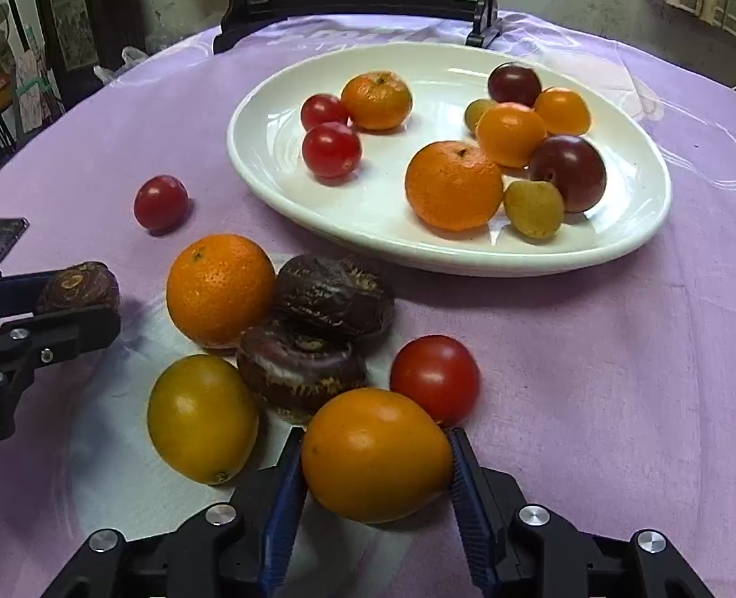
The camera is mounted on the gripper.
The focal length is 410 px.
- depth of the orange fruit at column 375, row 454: 0.09 m
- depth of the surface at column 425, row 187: 0.16 m
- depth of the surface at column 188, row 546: 0.06 m
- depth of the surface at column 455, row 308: 0.16 m
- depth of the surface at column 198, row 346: 0.16 m
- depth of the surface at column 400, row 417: 0.10 m
